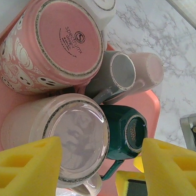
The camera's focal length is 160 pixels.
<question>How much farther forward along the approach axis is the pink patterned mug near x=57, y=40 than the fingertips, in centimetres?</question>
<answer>Roughly 8cm ahead of the tips.</answer>
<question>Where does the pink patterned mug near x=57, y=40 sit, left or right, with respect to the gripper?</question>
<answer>Confirmed: left.</answer>
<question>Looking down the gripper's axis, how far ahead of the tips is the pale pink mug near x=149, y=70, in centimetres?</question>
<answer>About 18cm along the axis.</answer>
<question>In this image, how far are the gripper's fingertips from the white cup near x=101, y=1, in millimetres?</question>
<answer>About 168mm.</answer>
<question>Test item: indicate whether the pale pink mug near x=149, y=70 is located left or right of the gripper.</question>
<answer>The answer is right.</answer>
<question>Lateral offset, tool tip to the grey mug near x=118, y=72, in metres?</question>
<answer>Around 0.02m to the right.</answer>
